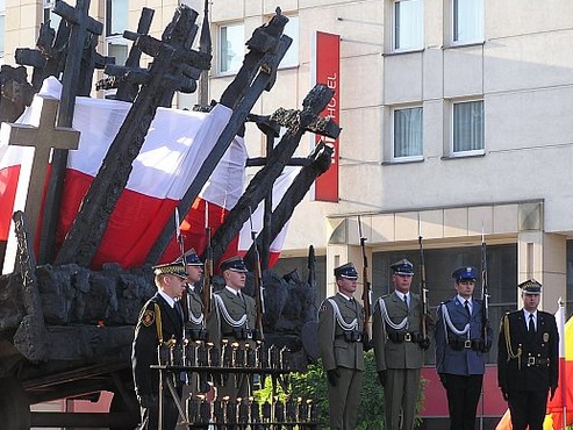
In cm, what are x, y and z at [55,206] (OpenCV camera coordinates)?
(-199, -8, 1507)

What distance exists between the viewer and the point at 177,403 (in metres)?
12.4

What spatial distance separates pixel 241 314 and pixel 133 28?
22.2 meters

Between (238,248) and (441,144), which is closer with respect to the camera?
(238,248)

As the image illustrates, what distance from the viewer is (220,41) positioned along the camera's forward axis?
34.9 metres

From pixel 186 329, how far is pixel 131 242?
2133 mm

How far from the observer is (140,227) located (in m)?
15.5

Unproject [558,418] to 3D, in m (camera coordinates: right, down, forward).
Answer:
(2.90, 2.17, 18.69)

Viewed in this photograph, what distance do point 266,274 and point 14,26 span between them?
77.6 ft

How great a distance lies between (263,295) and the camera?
15.6 metres

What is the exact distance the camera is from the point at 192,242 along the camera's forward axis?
16428 millimetres

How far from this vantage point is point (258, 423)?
12.3 metres

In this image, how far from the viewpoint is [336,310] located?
15413mm

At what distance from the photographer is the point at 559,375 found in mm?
17802

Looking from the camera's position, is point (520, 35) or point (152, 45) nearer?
point (152, 45)

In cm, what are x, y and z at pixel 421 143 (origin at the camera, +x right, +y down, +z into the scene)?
(246, -131, 3203)

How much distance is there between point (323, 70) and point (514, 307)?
5760 mm

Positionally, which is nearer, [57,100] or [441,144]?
[57,100]

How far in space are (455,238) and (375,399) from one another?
5.26 metres

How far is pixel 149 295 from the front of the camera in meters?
14.8

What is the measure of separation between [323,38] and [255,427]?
68.4 ft
